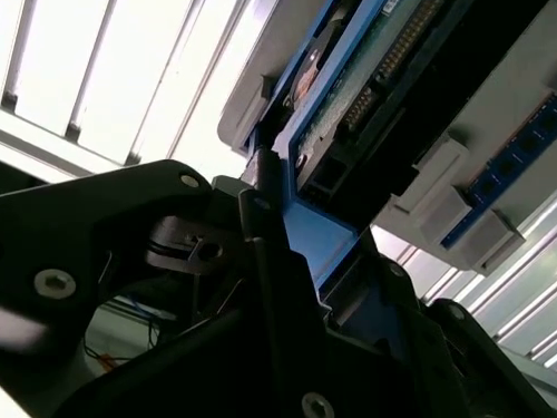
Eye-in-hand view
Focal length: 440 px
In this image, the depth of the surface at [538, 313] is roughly 0.35 m.
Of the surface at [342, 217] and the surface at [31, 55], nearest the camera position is the surface at [342, 217].
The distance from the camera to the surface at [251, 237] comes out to 0.10 m.
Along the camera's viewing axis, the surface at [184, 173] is 0.11 m out.
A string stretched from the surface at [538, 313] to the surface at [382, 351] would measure 0.32 m.
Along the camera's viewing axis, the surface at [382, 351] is 0.09 m out.
